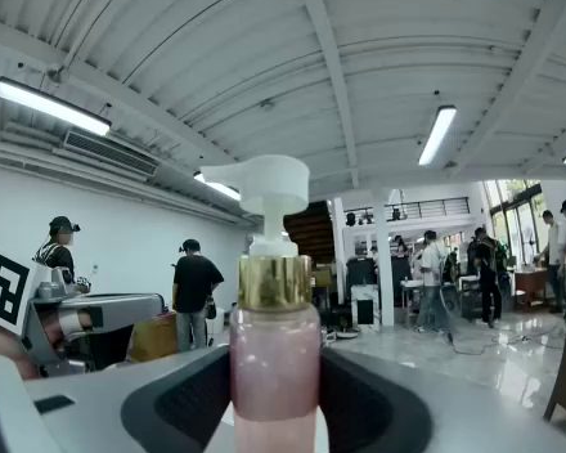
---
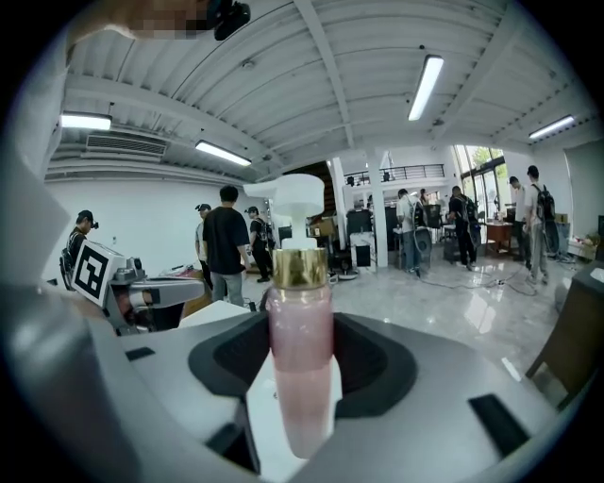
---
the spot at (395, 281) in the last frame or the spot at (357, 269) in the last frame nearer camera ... spot at (395, 281) in the last frame
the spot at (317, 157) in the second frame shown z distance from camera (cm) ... 303
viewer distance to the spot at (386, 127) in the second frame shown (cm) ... 218
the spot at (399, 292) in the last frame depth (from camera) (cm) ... 183
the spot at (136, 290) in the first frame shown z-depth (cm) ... 261
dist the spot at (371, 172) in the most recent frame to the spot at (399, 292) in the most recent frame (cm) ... 246
